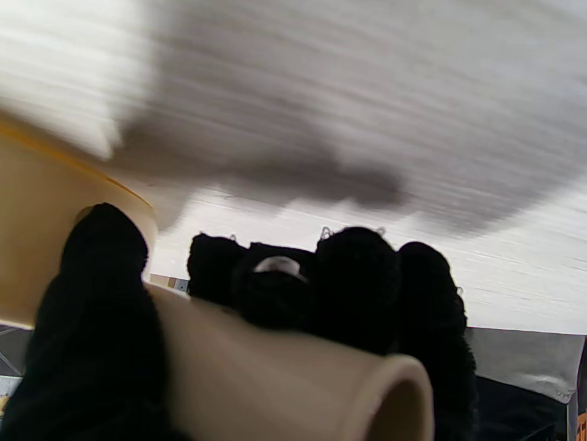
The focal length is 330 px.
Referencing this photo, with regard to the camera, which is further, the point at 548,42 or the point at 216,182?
the point at 216,182

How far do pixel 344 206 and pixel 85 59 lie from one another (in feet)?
0.255

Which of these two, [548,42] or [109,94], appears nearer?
[548,42]

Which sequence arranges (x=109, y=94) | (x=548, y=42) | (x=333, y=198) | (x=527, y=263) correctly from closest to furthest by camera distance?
(x=548, y=42) → (x=109, y=94) → (x=333, y=198) → (x=527, y=263)

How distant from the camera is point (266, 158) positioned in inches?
3.48

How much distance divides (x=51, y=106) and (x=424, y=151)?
0.287 ft

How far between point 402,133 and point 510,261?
106 millimetres

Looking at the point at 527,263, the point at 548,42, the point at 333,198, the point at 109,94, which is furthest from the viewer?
the point at 527,263

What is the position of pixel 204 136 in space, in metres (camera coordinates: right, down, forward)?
(-0.022, -0.020, 0.083)

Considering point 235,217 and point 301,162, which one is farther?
point 235,217

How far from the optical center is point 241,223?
14.9 centimetres

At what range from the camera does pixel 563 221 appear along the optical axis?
0.095 meters

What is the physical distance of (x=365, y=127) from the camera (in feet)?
0.225

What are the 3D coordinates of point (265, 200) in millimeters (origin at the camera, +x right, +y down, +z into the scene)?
(-10, -7, 118)

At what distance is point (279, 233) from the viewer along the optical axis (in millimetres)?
152

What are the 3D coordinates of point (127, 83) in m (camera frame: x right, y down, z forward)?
(-0.033, -0.027, 0.068)

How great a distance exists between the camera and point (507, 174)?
0.076m

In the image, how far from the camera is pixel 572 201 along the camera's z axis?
0.083 metres

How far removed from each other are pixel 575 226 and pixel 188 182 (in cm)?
12.1

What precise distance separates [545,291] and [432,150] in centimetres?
16.7

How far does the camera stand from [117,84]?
68 millimetres

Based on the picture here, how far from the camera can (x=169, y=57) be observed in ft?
0.194
